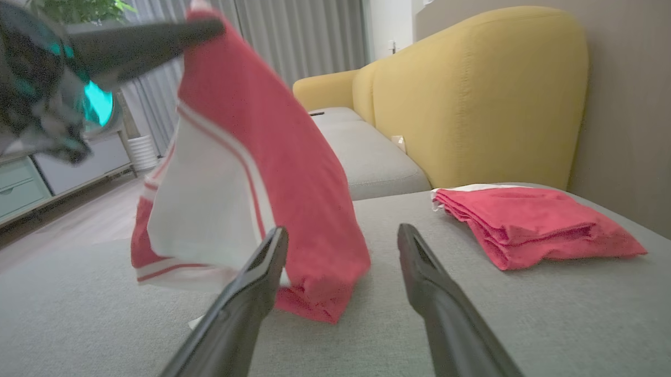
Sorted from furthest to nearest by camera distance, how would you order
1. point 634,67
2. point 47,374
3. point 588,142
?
point 588,142
point 634,67
point 47,374

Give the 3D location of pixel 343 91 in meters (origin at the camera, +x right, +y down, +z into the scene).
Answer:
(0.078, -0.978, 2.842)

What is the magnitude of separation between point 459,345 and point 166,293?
338 millimetres

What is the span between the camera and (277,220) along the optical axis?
0.201m

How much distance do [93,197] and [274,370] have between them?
2977mm

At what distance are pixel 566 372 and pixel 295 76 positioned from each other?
154.67 inches

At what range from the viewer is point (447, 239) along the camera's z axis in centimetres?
32.4

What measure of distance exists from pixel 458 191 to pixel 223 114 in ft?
1.012

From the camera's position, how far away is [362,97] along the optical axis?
6.566 feet

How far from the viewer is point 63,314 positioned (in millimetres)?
295

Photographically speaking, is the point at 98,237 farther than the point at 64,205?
No

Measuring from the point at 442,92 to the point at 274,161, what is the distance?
1.845ft

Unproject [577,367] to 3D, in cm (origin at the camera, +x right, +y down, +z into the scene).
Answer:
(16.9, 12.4, 17.0)

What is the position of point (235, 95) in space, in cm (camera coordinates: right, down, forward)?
(-6.2, -5.8, 17.6)

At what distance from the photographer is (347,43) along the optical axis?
3.600 metres

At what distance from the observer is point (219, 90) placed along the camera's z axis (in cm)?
17.3

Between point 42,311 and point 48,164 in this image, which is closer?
point 42,311

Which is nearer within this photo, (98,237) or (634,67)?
(634,67)

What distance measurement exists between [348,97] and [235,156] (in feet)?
9.264

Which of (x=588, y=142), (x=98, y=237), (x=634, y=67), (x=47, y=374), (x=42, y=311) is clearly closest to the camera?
(x=47, y=374)

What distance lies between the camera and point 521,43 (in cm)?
54.0

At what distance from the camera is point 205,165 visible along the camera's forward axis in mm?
185

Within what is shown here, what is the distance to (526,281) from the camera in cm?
24.4
